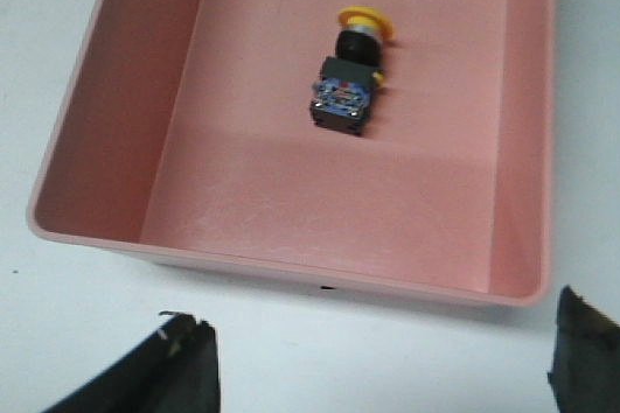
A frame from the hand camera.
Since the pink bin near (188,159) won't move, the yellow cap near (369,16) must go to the left in the image to meet it.
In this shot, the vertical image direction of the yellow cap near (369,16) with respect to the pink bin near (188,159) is up.
